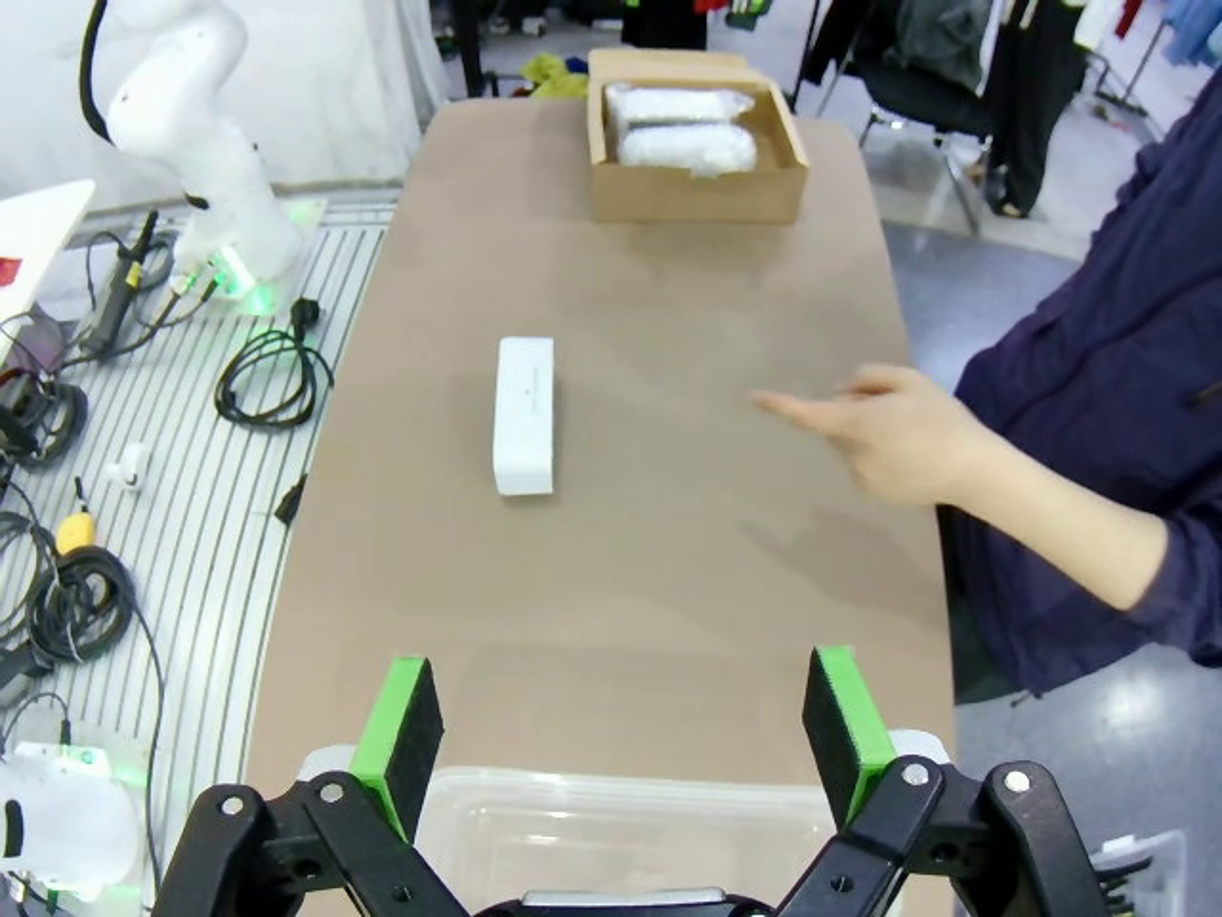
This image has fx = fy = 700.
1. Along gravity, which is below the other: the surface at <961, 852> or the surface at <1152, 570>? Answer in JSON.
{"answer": "surface at <1152, 570>"}
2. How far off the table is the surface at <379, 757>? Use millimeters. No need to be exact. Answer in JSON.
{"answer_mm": 442}
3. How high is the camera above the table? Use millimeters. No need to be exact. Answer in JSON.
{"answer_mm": 557}
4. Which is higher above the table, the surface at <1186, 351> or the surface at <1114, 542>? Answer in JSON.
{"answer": "surface at <1186, 351>"}
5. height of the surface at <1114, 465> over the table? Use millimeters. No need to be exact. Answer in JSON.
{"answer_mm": 137}
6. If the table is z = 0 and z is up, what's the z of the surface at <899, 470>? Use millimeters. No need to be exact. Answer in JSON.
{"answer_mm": 199}
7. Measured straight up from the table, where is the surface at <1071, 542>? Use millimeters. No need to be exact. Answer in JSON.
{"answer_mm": 196}
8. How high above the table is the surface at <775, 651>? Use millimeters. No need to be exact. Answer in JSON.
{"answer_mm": 0}
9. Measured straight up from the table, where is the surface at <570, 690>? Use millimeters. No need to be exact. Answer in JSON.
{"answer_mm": 0}
